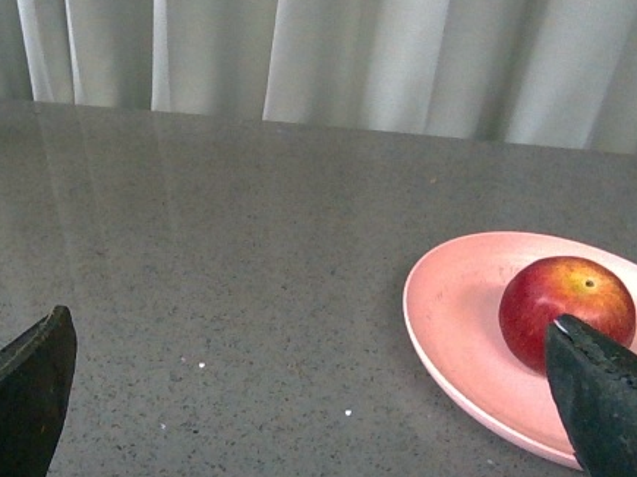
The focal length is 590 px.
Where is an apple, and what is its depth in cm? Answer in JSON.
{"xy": [560, 296], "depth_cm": 37.0}
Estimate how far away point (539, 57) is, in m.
0.657
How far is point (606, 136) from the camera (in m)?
0.703
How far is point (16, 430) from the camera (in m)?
0.080
